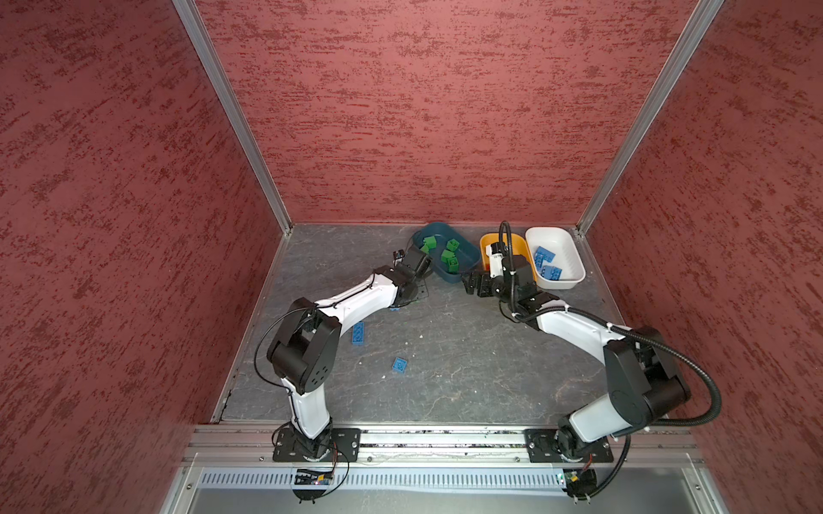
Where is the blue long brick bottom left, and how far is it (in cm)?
(399, 364), 87.5 cm
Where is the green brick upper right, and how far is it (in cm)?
(447, 256), 110.6 cm
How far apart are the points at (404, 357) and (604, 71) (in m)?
0.96
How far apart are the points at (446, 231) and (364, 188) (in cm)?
34.1
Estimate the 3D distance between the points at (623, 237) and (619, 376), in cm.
71.6
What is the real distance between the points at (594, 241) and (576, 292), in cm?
28.5
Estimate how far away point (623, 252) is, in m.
1.03
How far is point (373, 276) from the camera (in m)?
0.65
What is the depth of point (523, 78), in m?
0.83
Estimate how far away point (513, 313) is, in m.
0.68
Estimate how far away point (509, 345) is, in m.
0.93
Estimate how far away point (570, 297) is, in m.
1.04
